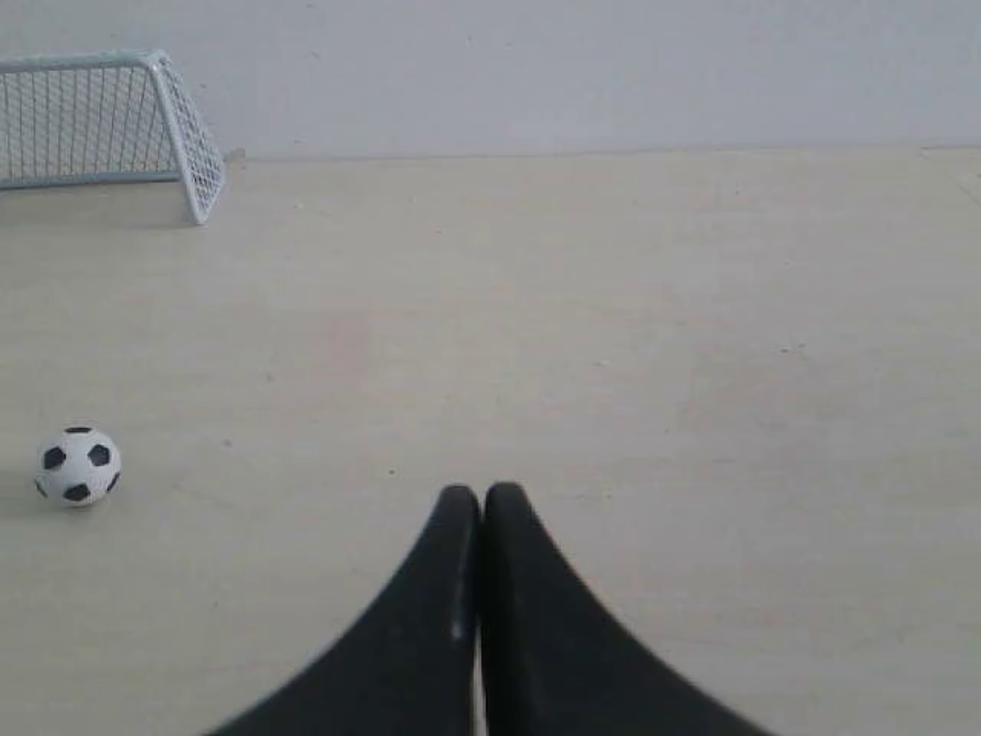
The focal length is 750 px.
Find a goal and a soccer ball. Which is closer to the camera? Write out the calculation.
Goal: pixel (109, 132), depth: about 62.3 cm
Soccer ball: pixel (77, 465), depth: about 33.0 cm
Depths: 33.0 < 62.3
Closer: soccer ball
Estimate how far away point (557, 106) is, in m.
0.633
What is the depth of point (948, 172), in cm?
60.9
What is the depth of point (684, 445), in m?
0.371
